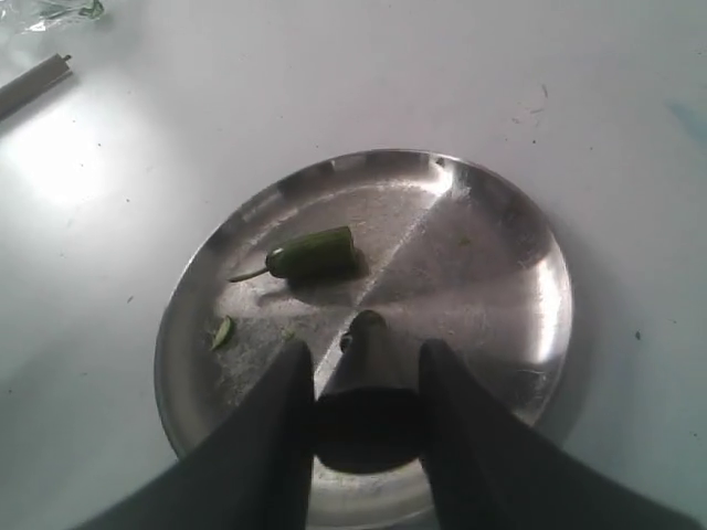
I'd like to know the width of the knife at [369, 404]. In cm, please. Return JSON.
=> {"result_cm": 2.3}
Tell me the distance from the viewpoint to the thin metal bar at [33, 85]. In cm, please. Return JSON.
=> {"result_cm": 63.6}
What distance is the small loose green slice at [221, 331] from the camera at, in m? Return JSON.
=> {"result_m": 0.345}
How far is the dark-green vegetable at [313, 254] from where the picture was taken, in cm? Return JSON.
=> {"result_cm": 34.5}
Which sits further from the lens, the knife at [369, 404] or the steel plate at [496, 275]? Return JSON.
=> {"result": "steel plate"}
